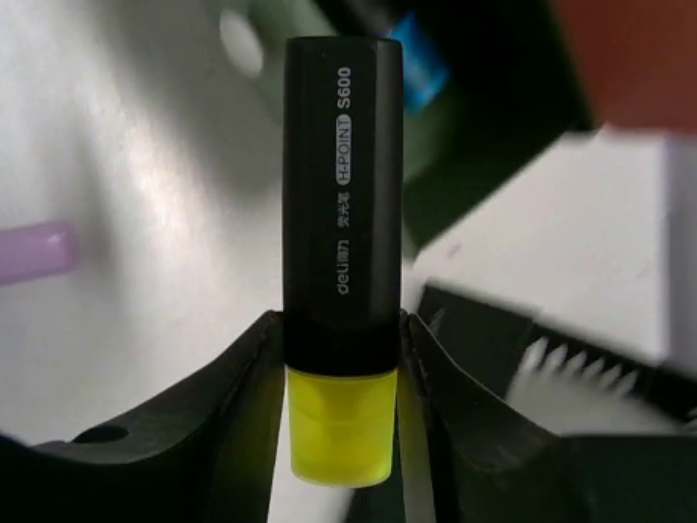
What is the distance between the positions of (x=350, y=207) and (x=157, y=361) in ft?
0.731

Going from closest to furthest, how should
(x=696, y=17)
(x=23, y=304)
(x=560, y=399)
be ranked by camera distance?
(x=696, y=17)
(x=23, y=304)
(x=560, y=399)

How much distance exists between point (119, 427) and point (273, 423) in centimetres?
3.3

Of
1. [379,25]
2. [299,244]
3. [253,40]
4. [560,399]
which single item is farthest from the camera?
[560,399]

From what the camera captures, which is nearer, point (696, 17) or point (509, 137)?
point (696, 17)

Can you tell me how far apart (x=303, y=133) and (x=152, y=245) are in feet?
0.666

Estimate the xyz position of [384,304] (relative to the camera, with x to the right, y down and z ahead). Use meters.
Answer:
(0.008, 0.009, 0.130)

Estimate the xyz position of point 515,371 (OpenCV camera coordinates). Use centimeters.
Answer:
(8.6, 5.7, 30.5)

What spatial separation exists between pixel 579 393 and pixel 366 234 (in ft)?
1.174

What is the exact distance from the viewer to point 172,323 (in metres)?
0.313

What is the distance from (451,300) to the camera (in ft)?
1.178

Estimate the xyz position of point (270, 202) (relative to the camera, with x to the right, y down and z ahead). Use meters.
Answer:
(-0.043, -0.032, 0.329)

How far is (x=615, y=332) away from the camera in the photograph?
48.7 cm

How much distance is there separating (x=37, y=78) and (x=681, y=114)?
0.261 meters

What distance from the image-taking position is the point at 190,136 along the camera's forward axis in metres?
0.303

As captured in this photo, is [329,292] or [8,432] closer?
[329,292]

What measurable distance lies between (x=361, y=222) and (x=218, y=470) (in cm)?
6.6

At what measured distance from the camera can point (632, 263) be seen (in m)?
0.488

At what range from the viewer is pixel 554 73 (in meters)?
0.235

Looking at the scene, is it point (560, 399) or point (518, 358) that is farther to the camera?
point (560, 399)

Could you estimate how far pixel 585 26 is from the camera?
19.5 cm

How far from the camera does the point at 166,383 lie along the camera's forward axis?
0.317 meters

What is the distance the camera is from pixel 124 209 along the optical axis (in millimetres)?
293
